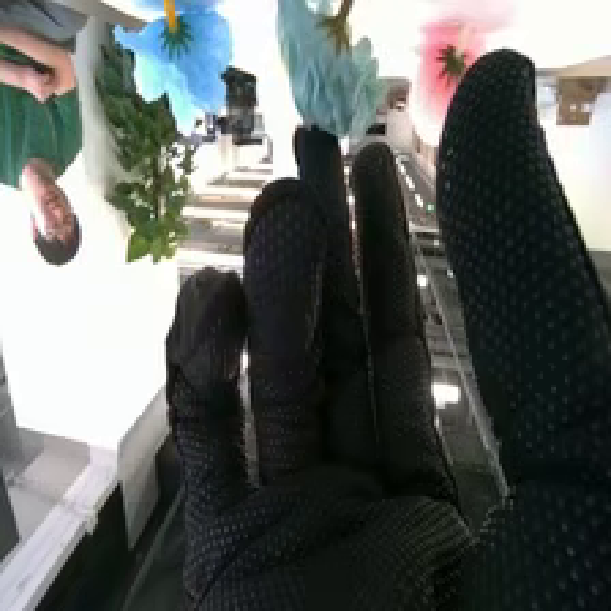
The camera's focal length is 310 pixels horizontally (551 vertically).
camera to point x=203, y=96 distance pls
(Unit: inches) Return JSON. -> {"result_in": 5.5}
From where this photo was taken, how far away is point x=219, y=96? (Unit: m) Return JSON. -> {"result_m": 0.144}
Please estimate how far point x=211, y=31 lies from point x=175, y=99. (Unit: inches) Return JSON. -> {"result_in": 0.9}
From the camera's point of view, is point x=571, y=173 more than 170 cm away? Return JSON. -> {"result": true}
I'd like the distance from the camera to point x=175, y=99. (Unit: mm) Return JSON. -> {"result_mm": 140}
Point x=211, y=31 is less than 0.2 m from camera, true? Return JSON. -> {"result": true}
